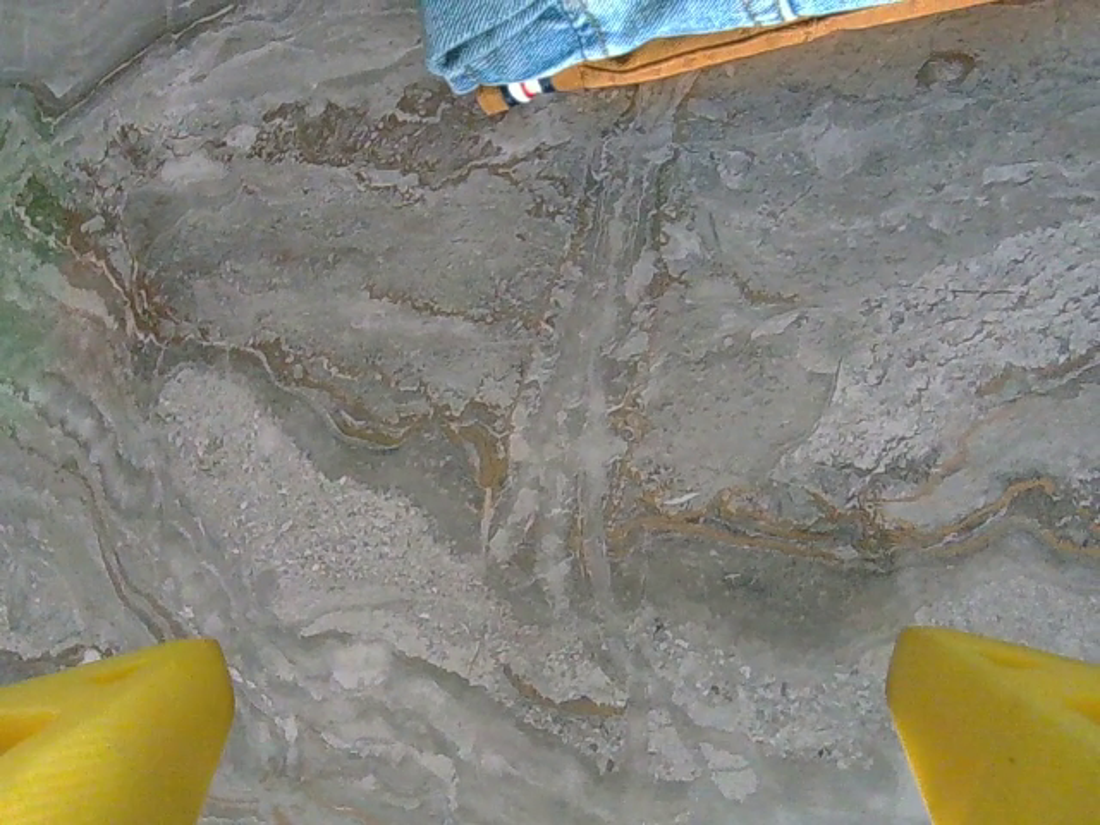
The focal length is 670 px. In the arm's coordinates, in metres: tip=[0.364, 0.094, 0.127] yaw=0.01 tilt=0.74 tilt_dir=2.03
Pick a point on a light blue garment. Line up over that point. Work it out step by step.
Light blue garment: at (483, 42)
Where the gripper would land: (700, 608)
Error right in the image ≈ -0.043 m
Error up in the image ≈ 0.162 m
Image right, in the arm's axes = (cos(yaw), sin(yaw)) = (cos(0.01), sin(0.01)) = (1.000, 0.010)
Image up, in the arm's axes = (-sin(yaw), cos(yaw)) = (-0.010, 1.000)
Move = error right × image right + error up × image up = -0.043 × (1.000, 0.010) + 0.162 × (-0.010, 1.000) = (-0.045, 0.162) m
New position = tip + move = (0.364, 0.094) + (-0.045, 0.162) = (0.319, 0.256) m
Distance to move = √((-0.045)² + 0.162²) = 0.168 m
Lined up to begin with (within 0.02 m)? 0.168 ≥ 0.02, so no
